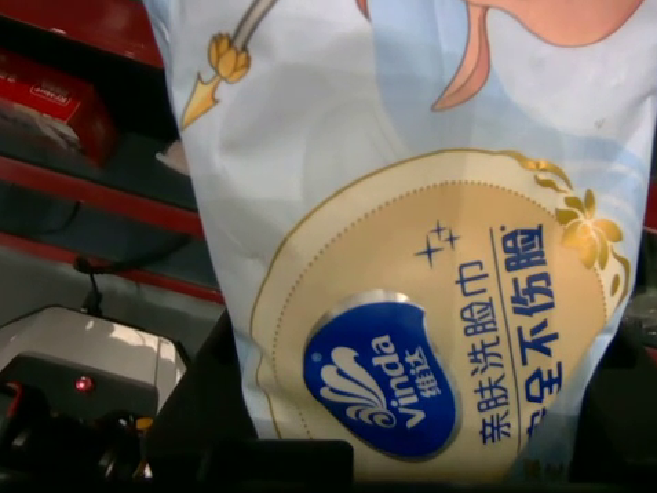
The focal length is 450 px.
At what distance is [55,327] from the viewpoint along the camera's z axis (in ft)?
3.528

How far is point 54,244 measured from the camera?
1.047 m

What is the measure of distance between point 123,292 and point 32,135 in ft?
1.734

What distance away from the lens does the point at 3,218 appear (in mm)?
1041

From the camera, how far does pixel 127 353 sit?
1.061 metres

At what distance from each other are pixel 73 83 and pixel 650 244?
91.3cm

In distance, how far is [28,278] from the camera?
1108mm

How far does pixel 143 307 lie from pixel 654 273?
3.528 feet

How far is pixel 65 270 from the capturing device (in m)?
1.118

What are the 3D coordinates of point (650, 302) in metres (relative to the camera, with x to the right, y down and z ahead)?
(0.538, 0.094, 0.701)

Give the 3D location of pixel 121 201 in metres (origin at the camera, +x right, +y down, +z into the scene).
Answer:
(-0.314, -0.068, 0.718)

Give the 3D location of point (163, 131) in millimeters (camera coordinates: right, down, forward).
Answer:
(-252, -177, 717)

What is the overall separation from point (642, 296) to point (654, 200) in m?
0.466

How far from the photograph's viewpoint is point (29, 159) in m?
0.694

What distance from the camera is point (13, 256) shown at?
1113 millimetres

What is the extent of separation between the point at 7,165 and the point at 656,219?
829 millimetres

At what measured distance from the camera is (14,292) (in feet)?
3.618

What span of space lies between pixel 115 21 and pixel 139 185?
1.388 feet
